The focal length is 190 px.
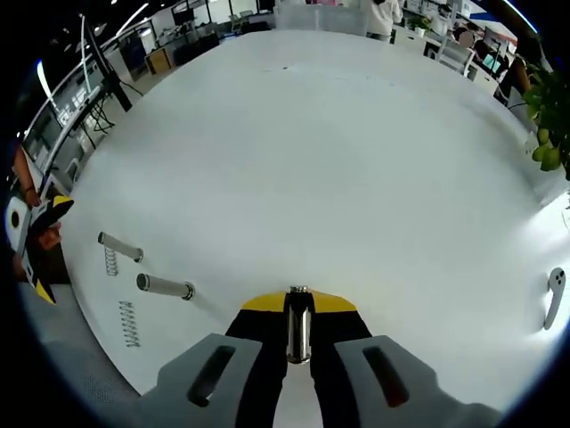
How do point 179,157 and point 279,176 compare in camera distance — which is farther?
point 179,157

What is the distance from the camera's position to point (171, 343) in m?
0.113

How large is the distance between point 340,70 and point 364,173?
11.33 inches

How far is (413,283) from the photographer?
12.7cm

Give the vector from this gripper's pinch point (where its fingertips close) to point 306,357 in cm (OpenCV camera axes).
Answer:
(0.6, 3.7, -2.5)

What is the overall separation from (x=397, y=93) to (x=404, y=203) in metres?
0.254

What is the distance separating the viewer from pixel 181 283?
122 mm

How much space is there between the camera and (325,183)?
17.6 cm

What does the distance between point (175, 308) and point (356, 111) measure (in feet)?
1.048

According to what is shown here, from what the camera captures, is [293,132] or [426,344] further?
[293,132]

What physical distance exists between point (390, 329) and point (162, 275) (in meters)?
0.207

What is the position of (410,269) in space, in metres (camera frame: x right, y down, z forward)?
(0.100, 0.049, 0.132)

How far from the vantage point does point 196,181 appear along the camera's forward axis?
0.190 metres

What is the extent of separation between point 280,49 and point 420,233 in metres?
0.598

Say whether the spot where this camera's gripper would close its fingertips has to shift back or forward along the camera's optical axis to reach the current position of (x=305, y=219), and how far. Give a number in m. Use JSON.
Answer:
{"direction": "forward", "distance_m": 0.035}

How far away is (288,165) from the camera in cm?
18.9

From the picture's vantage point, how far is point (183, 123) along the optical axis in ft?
0.832

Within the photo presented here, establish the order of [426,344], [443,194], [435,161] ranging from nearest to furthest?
[426,344] → [443,194] → [435,161]

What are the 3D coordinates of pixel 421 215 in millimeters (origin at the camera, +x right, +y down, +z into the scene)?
(127, 4, 154)

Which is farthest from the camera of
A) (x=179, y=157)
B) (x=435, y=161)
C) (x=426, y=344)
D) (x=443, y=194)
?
(x=179, y=157)

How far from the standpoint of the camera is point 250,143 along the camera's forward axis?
0.688 ft

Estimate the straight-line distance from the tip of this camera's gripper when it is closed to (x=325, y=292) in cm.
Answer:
2.2

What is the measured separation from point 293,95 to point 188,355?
0.316 meters

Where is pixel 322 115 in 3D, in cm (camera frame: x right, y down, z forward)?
(4.1, -12.8, 22.7)

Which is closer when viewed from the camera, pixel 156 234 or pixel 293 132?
pixel 156 234

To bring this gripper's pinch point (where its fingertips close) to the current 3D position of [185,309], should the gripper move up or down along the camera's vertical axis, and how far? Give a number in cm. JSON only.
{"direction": "down", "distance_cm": 2.4}

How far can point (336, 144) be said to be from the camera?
0.200m
